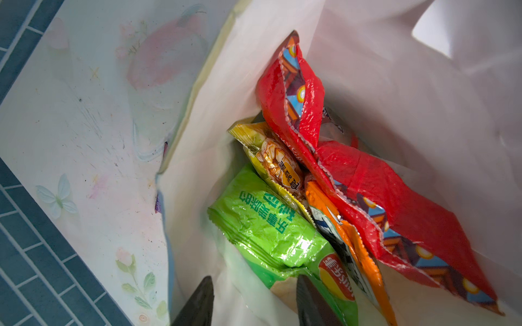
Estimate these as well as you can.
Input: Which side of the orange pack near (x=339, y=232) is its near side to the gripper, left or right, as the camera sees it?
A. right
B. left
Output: B
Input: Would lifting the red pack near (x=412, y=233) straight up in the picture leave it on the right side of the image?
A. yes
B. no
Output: A
